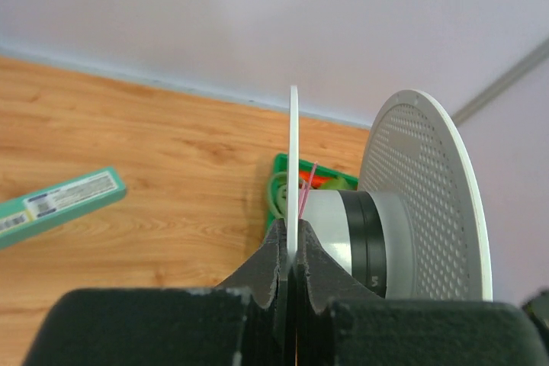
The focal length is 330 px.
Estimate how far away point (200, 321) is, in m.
0.031
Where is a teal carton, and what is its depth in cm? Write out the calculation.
Location: (14, 220)
Edge pixels: (44, 189), (56, 225)
Size in the image = √((56 - 44)² + (225 - 189)²) = 38 px
Real size ≈ 5.7 cm
Depth = focal length × real size / size in the image = 330 × 5.7 / 38 = 49.5 cm
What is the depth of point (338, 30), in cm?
69.8
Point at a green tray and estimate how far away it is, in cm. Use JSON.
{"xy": [279, 167], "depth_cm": 68.7}
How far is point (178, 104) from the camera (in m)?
0.725
